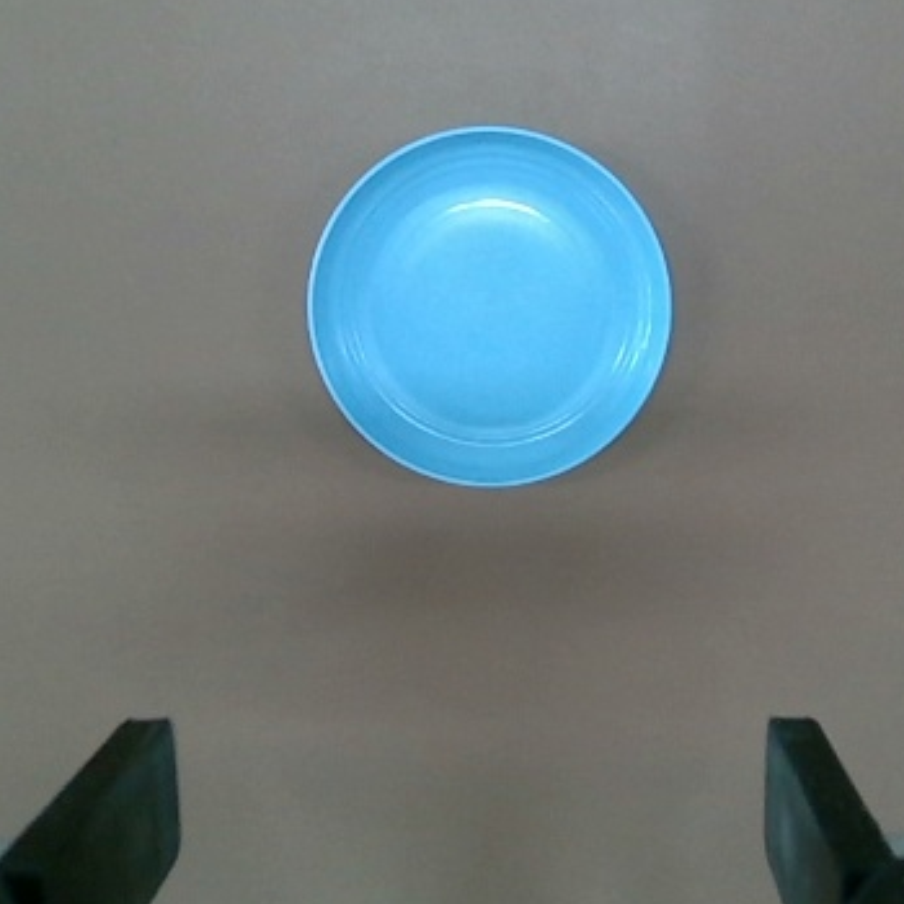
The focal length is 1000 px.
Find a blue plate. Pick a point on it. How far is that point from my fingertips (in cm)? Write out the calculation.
Where the fingertips would meet: at (474, 741), depth ≈ 16.4 cm
Blue plate: at (492, 298), depth ≈ 56.3 cm
Forward = object depth - fingertip depth = 56.3 - 16.4 = 39.9 cm
Right of the fingertips ≈ -1.5 cm
Down from the fingertips ≈ -9.8 cm
Distance = √(forward² + right² + down²) = √(39.9² + (-1.5)² + (-9.8)²) = 41.1 cm
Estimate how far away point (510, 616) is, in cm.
60.3
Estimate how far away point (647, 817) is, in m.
0.629
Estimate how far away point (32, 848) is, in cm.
11.4
